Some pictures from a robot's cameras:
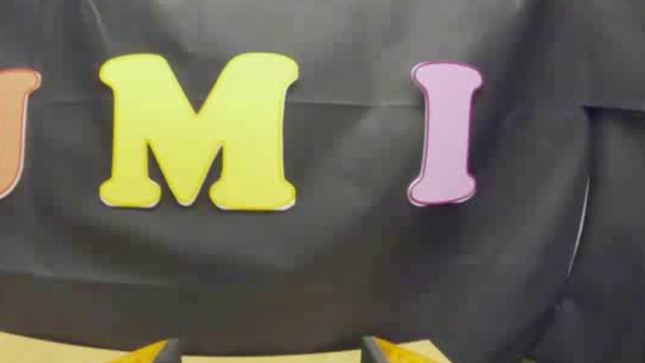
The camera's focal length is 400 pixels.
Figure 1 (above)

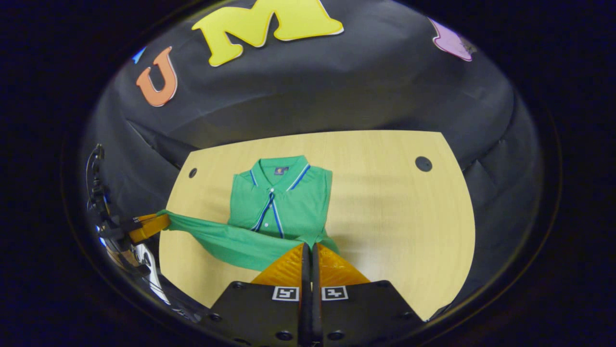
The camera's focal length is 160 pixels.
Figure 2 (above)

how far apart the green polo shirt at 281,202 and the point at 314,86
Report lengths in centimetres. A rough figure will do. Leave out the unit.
34
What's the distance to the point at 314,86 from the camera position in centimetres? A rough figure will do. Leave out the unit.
33
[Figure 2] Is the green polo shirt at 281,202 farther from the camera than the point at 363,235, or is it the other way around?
green polo shirt at 281,202
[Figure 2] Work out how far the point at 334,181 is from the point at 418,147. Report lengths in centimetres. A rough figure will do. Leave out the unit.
30
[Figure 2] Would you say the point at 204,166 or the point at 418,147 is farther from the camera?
point at 204,166
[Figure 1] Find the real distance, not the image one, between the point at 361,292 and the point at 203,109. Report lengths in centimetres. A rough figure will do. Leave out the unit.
50
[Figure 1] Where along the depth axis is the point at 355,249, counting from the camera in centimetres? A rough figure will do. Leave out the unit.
72
